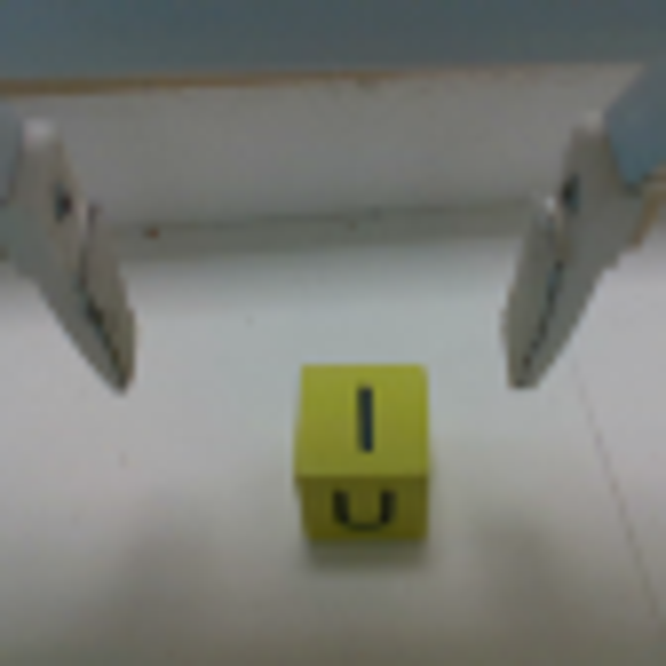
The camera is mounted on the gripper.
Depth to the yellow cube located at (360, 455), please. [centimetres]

20.0 centimetres.

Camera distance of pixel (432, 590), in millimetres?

213 millimetres.

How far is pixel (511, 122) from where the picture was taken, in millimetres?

282 millimetres.

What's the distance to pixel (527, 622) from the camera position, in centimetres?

20.7 centimetres.

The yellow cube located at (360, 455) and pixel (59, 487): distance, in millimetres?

93 millimetres.

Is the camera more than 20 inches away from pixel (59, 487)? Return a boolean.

False

